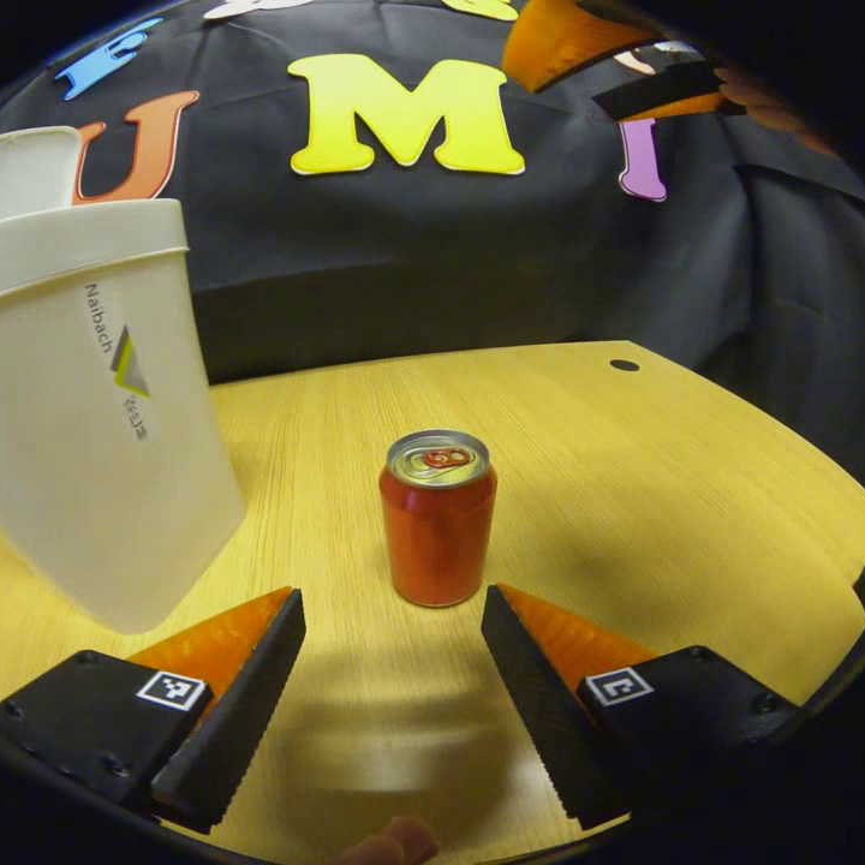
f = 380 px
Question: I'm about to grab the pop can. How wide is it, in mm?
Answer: roughly 54 mm

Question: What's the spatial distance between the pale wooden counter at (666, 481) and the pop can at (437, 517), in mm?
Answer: roughly 292 mm

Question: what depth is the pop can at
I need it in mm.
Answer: roughly 176 mm

